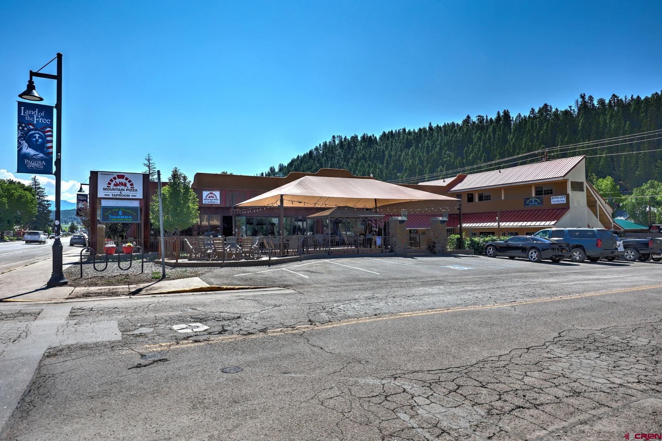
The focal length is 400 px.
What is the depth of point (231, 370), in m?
4.793
